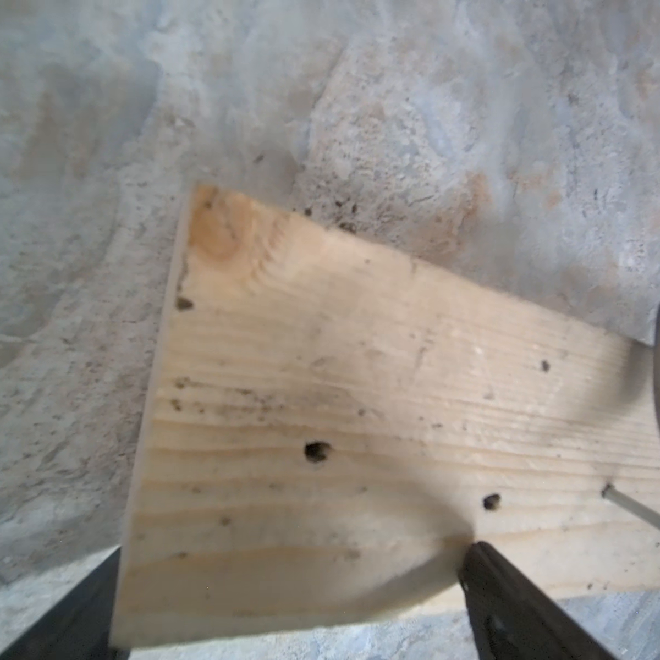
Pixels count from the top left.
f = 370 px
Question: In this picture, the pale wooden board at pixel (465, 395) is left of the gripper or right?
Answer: right

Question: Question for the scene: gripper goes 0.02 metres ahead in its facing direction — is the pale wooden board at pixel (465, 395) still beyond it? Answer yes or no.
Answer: No

